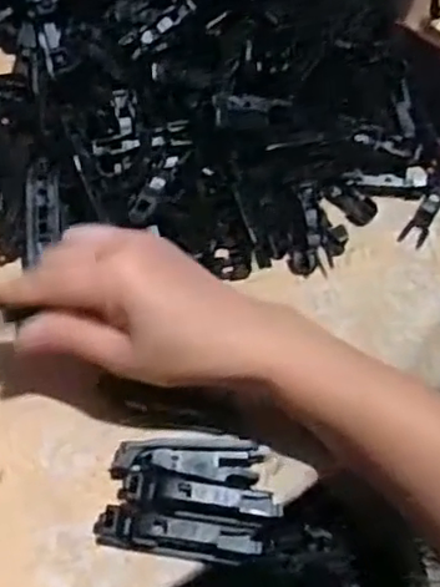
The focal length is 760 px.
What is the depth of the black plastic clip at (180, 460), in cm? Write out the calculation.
Edge pixels: (115, 452), (262, 462)
Actual span ≈ 7.3 cm
Span in pixels = √((262 − 115)² + (462 − 452)²) = 147 px
Distance = focal length × actual span ÷ span in pixels = 760 × 7.3 ÷ 147 = 37.7 cm
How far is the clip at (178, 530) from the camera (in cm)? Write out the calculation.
Edge pixels: (95, 522), (264, 551)
Actual span ≈ 8.1 cm
Span in pixels = √((264 − 95)² + (551 − 522)²) = 171 px
Distance = focal length × actual span ÷ span in pixels = 760 × 8.1 ÷ 171 = 36.0 cm
